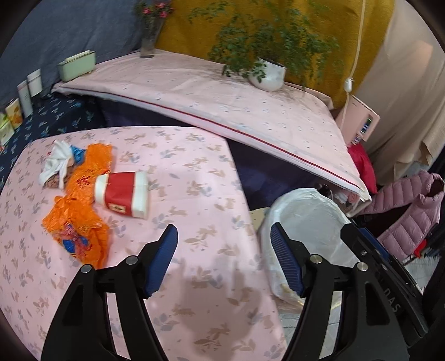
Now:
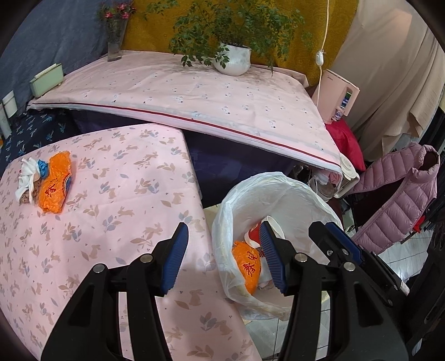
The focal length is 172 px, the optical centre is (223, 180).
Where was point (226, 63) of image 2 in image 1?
[262, 78]
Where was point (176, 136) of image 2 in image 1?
[222, 144]
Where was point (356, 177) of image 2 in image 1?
[369, 199]
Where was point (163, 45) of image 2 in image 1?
[196, 50]
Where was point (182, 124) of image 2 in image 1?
[228, 134]
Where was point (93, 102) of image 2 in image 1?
[133, 96]
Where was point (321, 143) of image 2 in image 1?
[345, 166]
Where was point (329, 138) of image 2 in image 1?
[351, 161]
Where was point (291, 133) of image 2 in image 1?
[321, 155]
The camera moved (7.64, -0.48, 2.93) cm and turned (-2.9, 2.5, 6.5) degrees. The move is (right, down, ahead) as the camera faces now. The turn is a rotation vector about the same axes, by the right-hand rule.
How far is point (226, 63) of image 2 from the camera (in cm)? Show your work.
Match in image 1: (262, 78)
Lens distortion: too large to triangulate
Depth by eye ≈ 56.9 cm
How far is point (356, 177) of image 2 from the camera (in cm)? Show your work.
Match in image 1: (369, 199)
Lens distortion: too large to triangulate
Depth by eye ≈ 56.7 cm
